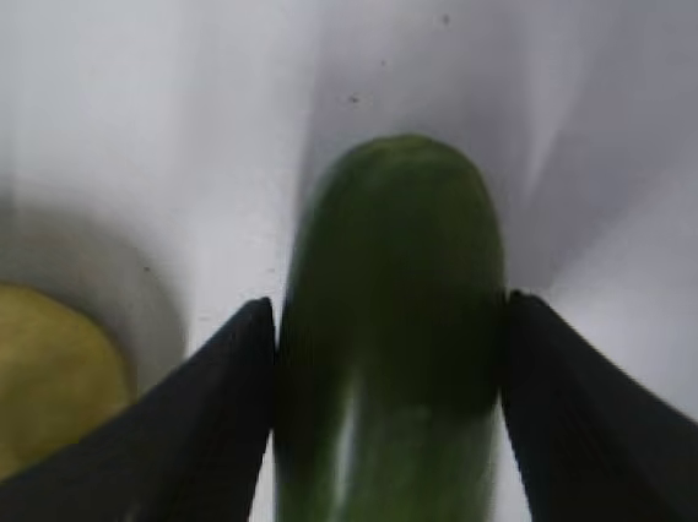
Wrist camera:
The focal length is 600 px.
If a robot sorting these two by position mixed up its rule and ordered them right-to-left instead of left-to-right, which comes first, the pear at pixel (49, 376) or the cucumber at pixel (393, 205)?
A) the cucumber
B) the pear
A) the cucumber
If the column index for the cucumber at pixel (393, 205) were accidentally copied from the pear at pixel (49, 376), would it be too small or too large, with columns numbered left to right?
A) too large
B) too small
B) too small
